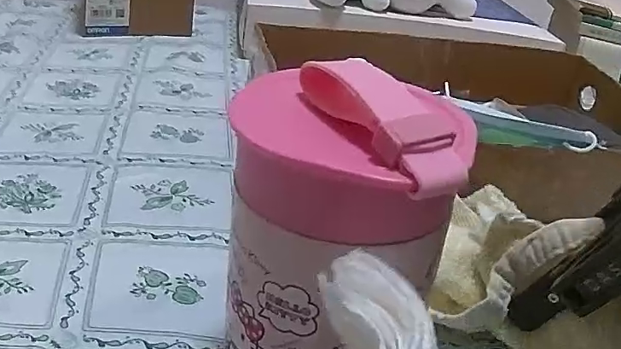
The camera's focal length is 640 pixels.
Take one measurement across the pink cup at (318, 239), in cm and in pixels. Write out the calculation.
Actual size ≈ 7.6 cm
Edge pixels: (232, 238), (442, 241)
Size in the image = √((442 - 232)² + (241 - 238)²) = 210 px
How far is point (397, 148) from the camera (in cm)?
19.2
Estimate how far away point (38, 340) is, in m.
0.261
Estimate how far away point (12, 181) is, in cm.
35.5
